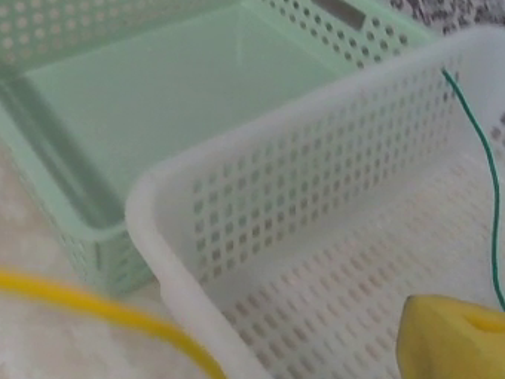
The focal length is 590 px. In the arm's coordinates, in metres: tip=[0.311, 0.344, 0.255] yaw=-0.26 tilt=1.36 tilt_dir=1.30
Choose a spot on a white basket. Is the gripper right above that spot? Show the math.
White basket: pixel (297, 173)
Spot straight below the gripper: below the image
Gap right in the image ≈ 0.086 m
Gap up in the image ≈ 0.209 m
Image right, in the arm's axes = (cos(yaw), sin(yaw)) = (cos(-0.26), sin(-0.26)) = (0.966, -0.257)
Image up, in the arm's axes = (-sin(yaw), cos(yaw)) = (0.257, 0.966)
Move = gap right * image right + gap up * image up = 0.086 * (0.966, -0.257) + 0.209 * (0.257, 0.966) = (0.137, 0.180) m
Goal = tip + move = (0.311, 0.344) + (0.137, 0.180) = (0.448, 0.524) m
Length of the move = sqrt(0.137^2 + 0.180^2) = 0.226 m
Lined up (within 0.02 m)? 0.226 >= 0.02, so no
